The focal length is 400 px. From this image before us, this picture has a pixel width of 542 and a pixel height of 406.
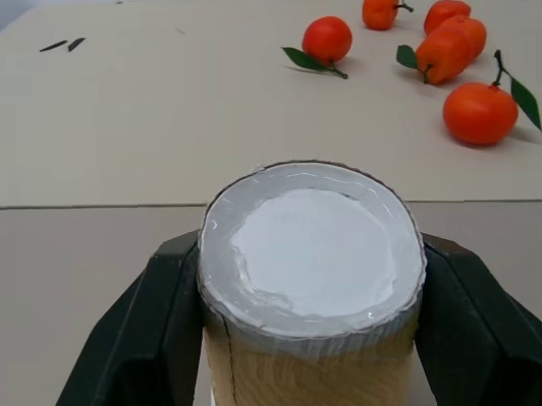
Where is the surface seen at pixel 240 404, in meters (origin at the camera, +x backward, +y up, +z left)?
(-0.086, -0.044, 0.006)

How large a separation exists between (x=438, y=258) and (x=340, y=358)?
0.093 feet

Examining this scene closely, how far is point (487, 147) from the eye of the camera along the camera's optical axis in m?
0.26

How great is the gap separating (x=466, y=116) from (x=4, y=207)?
10.91 inches

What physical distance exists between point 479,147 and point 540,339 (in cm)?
22.1

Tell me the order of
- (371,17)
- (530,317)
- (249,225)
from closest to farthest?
(530,317)
(249,225)
(371,17)

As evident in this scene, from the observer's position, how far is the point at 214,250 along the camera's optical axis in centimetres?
8.3

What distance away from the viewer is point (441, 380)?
0.252 feet

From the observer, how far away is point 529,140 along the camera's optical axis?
26.1cm

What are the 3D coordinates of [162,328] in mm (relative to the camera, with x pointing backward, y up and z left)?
(-62, -20, 17)

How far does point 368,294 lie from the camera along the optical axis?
7.5 cm

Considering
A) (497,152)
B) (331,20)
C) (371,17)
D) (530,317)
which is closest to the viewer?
(530,317)

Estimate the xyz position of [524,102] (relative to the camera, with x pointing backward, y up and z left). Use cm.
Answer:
(-24.9, 6.2, -15.5)

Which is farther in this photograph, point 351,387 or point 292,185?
point 292,185

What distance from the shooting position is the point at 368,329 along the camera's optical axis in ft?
0.23

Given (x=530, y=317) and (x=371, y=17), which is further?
(x=371, y=17)

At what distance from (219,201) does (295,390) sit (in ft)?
0.14

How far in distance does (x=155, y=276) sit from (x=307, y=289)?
0.094ft

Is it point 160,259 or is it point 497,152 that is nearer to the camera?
point 160,259

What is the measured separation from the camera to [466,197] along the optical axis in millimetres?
219

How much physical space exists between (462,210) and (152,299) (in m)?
0.19

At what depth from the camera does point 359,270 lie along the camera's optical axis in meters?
0.08

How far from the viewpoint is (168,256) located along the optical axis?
0.265ft
